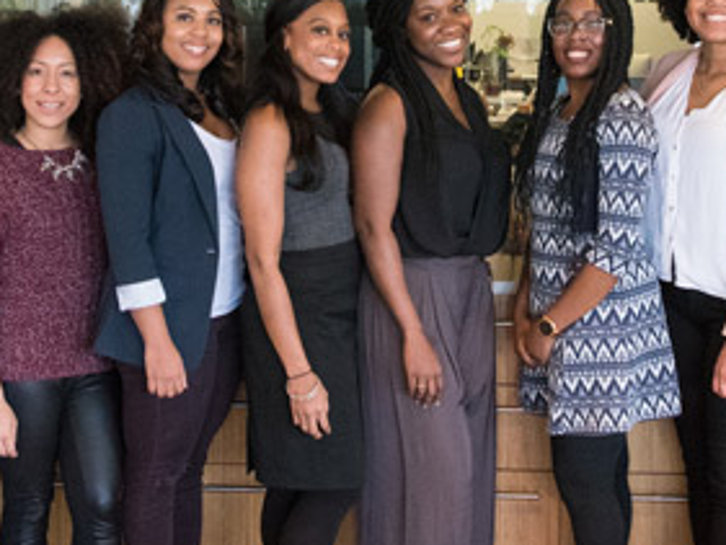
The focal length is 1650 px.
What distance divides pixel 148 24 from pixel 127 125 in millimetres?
236

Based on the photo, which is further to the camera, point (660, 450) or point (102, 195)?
point (660, 450)

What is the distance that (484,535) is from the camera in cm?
364

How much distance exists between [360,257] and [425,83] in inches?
15.3

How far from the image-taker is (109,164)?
3.31 metres

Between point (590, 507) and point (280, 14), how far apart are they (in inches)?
48.8

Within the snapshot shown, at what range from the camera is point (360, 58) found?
5201mm

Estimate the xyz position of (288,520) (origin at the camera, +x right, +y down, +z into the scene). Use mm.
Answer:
(-160, 533, 3567)

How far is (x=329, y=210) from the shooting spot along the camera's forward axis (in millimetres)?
3409

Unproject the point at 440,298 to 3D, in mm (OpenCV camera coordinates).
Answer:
(164, 54, 3465)

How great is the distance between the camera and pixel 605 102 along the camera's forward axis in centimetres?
337

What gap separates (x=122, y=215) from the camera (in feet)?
10.9

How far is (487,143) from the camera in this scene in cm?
344

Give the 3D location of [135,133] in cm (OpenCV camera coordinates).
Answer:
(-45, -28, 333)

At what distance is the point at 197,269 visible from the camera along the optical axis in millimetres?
3380

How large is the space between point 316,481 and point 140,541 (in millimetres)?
417

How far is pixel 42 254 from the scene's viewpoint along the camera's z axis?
3441 millimetres

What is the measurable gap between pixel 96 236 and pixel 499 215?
851 millimetres

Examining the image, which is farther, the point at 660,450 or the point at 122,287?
the point at 660,450

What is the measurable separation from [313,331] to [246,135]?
0.43m
